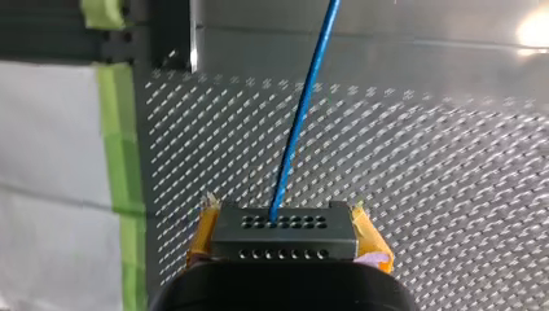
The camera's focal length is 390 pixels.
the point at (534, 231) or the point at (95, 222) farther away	The point at (95, 222)
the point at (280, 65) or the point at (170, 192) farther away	The point at (170, 192)
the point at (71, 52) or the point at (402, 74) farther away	The point at (71, 52)
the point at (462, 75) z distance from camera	16.0 in
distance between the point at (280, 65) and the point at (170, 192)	9.3 in
